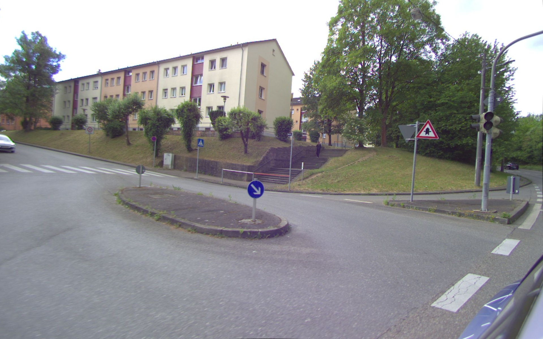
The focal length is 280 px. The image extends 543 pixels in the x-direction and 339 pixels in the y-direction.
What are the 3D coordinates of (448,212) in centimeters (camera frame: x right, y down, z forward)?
(599, 146, 931)

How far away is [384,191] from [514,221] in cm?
1038

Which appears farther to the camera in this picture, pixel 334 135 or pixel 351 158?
pixel 334 135

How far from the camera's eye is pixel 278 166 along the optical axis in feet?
84.0

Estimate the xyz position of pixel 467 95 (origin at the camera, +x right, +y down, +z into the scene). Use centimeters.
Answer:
(2111, -720, 2974)

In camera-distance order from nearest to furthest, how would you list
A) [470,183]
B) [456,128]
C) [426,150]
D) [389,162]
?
[470,183] → [389,162] → [456,128] → [426,150]

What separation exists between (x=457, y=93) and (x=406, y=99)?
5.75m

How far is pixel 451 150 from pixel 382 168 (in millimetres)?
12095

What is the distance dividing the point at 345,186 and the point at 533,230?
41.3 ft

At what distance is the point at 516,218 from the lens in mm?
8028

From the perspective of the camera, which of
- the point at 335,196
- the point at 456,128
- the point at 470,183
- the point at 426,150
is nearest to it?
the point at 335,196

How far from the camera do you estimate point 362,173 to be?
22461mm

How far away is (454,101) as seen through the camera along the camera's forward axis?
27.7 meters

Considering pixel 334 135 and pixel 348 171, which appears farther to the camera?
pixel 334 135

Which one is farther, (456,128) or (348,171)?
(456,128)

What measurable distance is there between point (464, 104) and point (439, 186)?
13.5 meters

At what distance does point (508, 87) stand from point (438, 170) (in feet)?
35.8

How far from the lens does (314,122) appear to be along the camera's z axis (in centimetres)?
5192

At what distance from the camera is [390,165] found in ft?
81.7

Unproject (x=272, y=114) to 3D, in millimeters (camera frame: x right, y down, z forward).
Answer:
(571, -6354, 35725)

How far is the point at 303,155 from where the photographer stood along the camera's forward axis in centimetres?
3020

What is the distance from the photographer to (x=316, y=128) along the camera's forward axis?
5442cm

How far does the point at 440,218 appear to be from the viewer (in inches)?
319
